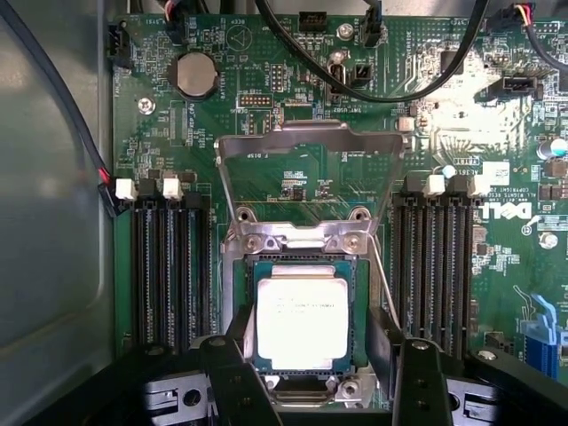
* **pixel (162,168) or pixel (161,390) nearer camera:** Pixel (161,390).
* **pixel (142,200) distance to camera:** 154 millimetres.
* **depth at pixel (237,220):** 166 millimetres.
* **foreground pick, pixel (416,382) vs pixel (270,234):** Pixel (416,382).
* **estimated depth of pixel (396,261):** 167 millimetres.
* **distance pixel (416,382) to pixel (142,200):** 127 millimetres.
